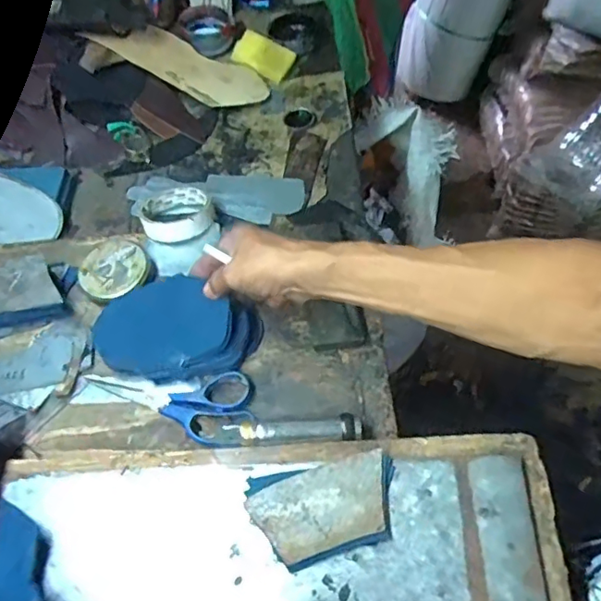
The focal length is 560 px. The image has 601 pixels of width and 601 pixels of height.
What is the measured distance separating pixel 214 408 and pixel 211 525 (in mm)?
108

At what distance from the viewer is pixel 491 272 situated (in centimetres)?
39.3

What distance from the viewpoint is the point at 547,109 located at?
1.580 metres

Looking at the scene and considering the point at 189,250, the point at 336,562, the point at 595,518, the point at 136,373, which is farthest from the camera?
the point at 595,518

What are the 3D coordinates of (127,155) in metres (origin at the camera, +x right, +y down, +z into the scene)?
(-0.226, -0.189, 0.733)

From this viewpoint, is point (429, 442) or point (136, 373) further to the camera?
point (136, 373)

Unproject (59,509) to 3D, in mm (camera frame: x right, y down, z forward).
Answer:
(-204, 177, 477)

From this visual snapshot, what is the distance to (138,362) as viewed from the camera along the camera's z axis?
55.8 centimetres

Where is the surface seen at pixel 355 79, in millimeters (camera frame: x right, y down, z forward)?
(83, -332, 844)

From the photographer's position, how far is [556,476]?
1.353 metres

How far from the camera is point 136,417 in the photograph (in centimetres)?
54.4

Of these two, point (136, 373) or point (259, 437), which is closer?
point (259, 437)

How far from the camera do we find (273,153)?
744 mm

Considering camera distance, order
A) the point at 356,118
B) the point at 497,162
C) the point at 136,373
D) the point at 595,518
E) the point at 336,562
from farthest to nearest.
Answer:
the point at 497,162
the point at 595,518
the point at 356,118
the point at 136,373
the point at 336,562

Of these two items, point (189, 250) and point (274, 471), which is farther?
point (189, 250)

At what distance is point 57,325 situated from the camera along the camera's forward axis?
1.948 feet

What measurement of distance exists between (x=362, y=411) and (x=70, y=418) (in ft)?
0.925

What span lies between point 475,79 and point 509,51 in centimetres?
22.1

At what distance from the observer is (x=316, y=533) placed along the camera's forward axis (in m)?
0.441

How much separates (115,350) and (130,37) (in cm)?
45.8

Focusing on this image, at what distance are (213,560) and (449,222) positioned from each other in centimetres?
146.1

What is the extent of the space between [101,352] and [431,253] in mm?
349

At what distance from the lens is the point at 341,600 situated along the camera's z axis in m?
0.425
